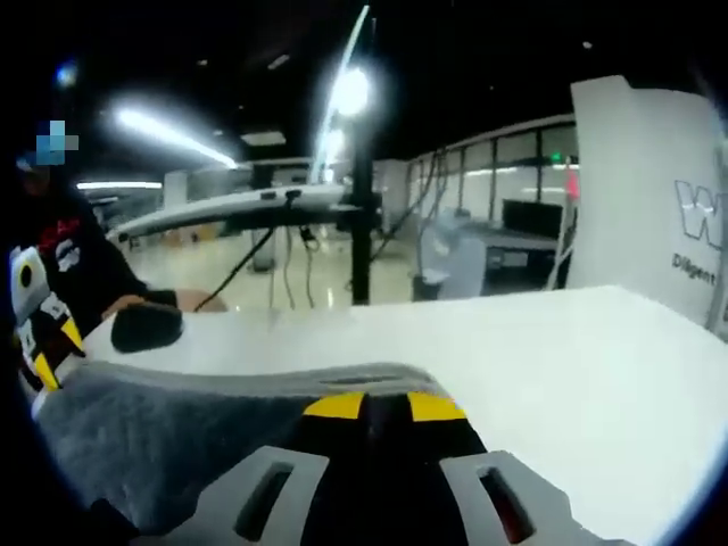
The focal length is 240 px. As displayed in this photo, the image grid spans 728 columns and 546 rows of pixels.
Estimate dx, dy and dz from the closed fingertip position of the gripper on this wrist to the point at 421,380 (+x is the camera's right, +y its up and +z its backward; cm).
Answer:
(1.2, 0.2, 0.4)

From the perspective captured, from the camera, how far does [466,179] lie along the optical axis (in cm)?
388.5

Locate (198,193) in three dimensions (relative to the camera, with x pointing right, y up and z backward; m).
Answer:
(-3.372, 1.654, -3.320)

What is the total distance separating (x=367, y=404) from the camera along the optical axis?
10.5 centimetres

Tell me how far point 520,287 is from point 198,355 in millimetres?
2287

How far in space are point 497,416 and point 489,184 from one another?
163.27 inches

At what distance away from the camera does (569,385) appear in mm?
138

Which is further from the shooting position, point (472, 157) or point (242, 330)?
point (472, 157)

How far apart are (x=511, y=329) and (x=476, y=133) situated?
173.86 inches

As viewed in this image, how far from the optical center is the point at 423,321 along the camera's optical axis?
252 millimetres

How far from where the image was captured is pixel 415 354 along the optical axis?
0.632ft

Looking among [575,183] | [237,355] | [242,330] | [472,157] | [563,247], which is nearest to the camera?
[237,355]

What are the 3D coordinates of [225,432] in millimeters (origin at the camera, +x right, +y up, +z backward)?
(-77, -75, -85)

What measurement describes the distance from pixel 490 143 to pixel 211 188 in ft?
16.43

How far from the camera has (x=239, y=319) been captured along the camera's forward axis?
0.746 ft

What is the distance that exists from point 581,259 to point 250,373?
8.705ft

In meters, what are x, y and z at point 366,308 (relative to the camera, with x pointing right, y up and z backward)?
(-0.015, -0.030, -0.278)

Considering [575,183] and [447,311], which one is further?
[575,183]

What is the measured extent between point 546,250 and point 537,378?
2320 millimetres

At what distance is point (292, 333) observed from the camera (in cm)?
21.2

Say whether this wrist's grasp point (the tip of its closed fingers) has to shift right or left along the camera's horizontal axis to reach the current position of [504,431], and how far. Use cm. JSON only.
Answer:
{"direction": "right", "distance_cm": 6.2}

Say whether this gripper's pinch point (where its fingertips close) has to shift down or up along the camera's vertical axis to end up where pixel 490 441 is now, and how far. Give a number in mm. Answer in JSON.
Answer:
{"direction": "down", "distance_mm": 34}

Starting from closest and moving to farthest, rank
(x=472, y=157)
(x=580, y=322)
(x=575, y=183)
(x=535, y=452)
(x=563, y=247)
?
(x=535, y=452), (x=580, y=322), (x=575, y=183), (x=563, y=247), (x=472, y=157)

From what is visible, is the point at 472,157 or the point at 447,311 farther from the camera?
the point at 472,157

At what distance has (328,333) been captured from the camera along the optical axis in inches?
8.55

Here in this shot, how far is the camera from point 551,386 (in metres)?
0.14

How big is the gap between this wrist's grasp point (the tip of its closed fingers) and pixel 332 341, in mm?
93
